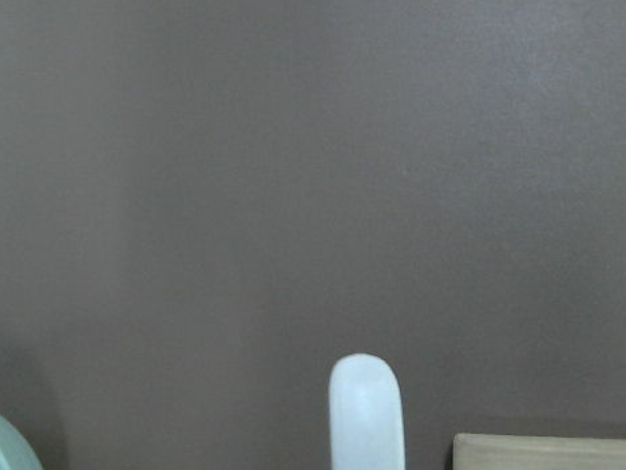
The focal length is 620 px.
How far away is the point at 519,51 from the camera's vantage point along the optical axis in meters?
0.296

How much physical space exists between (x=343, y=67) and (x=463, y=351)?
0.149 meters

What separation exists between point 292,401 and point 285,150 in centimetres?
12.0

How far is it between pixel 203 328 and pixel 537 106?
19.0cm

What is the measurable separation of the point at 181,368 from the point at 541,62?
0.738 feet

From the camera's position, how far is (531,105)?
291mm

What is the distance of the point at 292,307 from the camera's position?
293 millimetres

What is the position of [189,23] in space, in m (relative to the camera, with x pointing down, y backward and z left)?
(-0.112, -0.327, 0.065)

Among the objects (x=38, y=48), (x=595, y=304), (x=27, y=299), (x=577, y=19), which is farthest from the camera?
(x=38, y=48)

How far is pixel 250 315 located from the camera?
0.295 m

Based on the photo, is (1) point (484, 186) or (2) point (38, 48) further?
(2) point (38, 48)

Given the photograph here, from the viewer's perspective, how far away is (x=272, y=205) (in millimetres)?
303

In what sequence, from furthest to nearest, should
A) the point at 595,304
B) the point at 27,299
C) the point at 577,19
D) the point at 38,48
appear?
the point at 38,48 → the point at 27,299 → the point at 577,19 → the point at 595,304

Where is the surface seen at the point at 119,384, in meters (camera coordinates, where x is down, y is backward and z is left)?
(0.073, -0.300, 0.094)

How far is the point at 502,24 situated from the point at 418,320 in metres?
0.148

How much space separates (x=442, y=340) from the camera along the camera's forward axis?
10.99 inches

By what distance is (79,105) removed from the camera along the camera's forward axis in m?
0.329

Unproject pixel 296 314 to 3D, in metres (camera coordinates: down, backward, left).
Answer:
(0.037, -0.292, 0.008)

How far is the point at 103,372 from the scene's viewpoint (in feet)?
0.991

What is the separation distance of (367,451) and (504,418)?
156 millimetres

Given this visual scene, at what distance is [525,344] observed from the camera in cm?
27.3

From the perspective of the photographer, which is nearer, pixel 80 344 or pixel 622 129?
pixel 622 129
